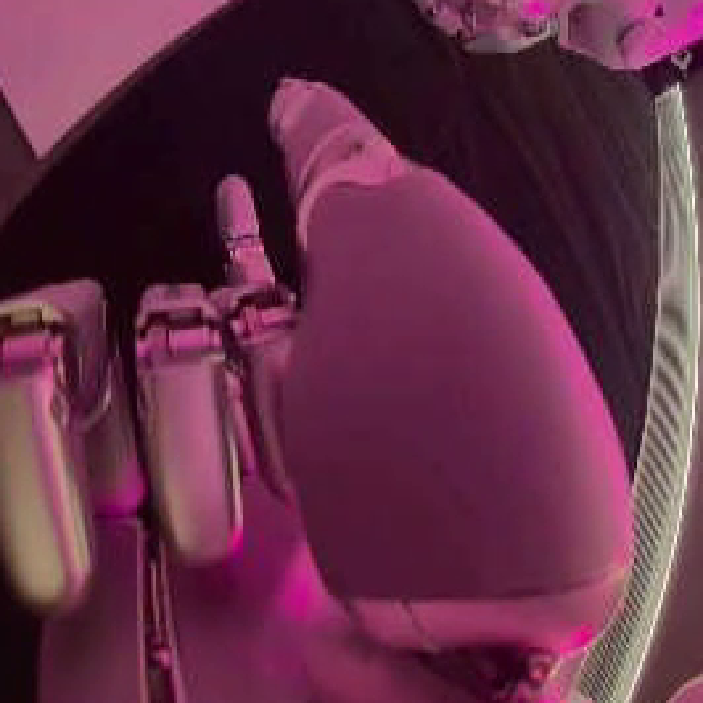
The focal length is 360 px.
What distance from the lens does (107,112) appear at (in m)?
0.204

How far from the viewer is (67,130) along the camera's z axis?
0.574 feet

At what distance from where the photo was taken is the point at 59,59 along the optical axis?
12.4 cm

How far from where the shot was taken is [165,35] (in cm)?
19.7

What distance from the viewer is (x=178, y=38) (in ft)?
0.700

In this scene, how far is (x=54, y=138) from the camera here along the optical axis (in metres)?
0.168

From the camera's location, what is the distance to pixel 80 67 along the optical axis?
14.4cm

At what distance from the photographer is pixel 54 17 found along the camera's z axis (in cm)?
9.9
